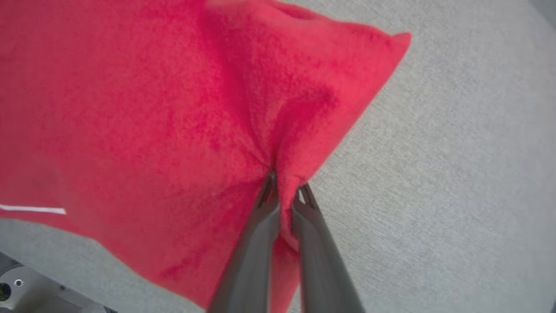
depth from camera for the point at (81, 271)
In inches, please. 5.3 inches.
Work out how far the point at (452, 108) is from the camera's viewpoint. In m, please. 0.178 metres.
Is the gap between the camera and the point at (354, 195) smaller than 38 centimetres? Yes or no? Yes.
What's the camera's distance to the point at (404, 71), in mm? 167 millimetres.
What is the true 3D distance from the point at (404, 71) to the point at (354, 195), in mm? 107 millimetres.
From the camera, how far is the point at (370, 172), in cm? 16.1 centimetres.
